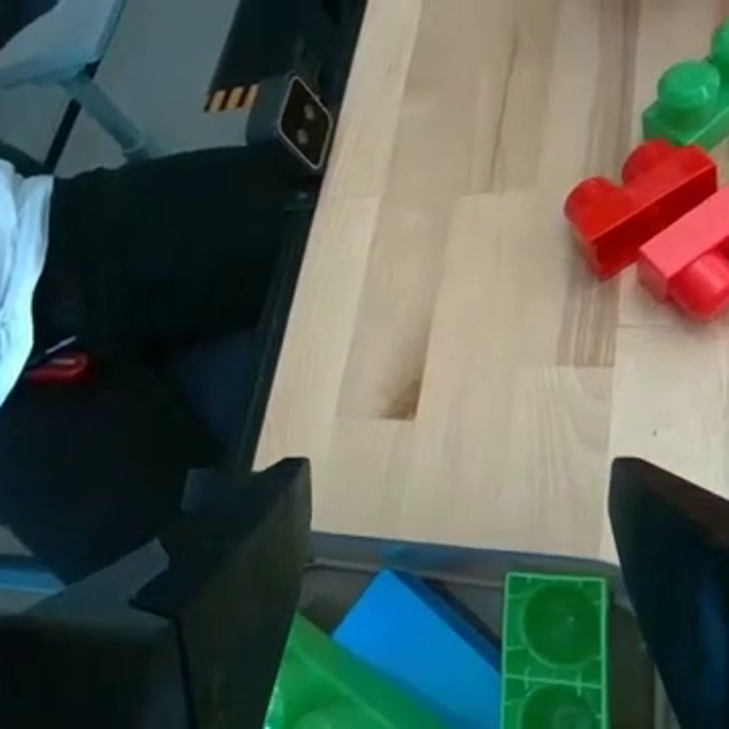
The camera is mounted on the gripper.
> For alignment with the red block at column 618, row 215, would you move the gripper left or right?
right
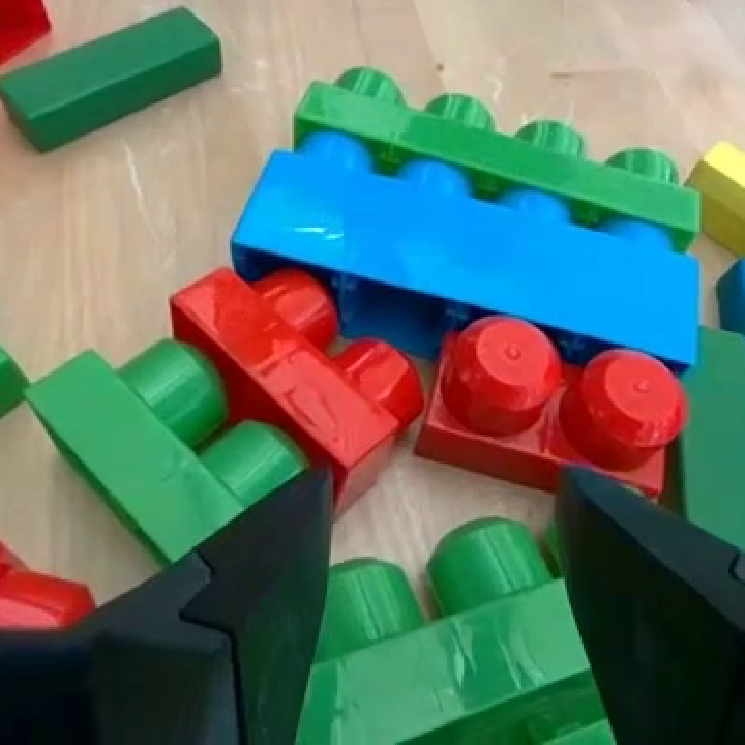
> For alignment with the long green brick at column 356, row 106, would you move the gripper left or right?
left
